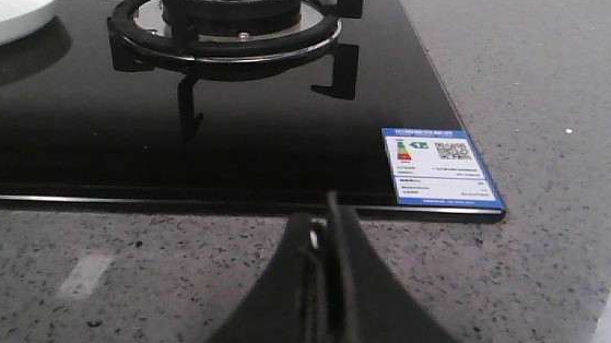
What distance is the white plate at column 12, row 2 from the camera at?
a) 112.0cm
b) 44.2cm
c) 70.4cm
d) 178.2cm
b
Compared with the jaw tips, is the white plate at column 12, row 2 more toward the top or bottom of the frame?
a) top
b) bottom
a
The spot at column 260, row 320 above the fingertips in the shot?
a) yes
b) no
b
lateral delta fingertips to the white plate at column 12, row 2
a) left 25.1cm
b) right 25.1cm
a
